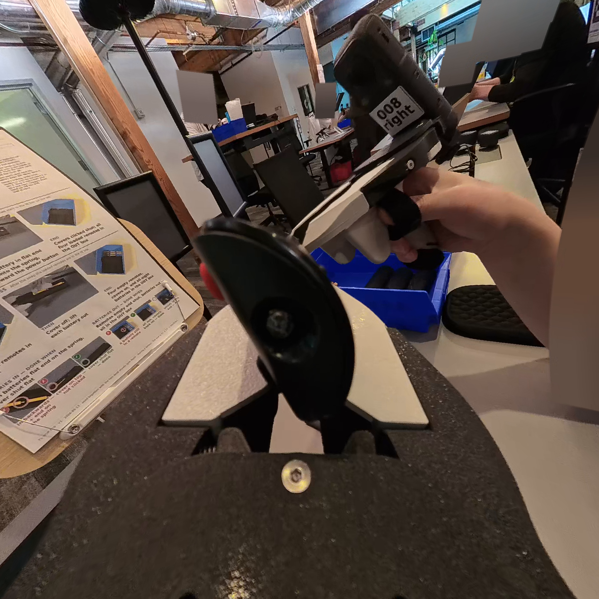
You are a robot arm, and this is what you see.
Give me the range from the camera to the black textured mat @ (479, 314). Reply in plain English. Somewhere near 0.417 meters.
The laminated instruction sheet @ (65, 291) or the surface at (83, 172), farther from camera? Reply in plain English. The surface at (83, 172) sits farther back.
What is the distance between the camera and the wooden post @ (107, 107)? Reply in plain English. It's roughly 2.312 meters from the lens.
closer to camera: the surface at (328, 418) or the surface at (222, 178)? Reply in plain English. It looks like the surface at (328, 418) is nearer.
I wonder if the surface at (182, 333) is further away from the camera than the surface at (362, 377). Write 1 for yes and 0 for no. 1
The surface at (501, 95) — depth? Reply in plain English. Maybe 1.451 meters.
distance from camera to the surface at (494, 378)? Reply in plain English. The camera is 0.347 meters from the surface at (494, 378).
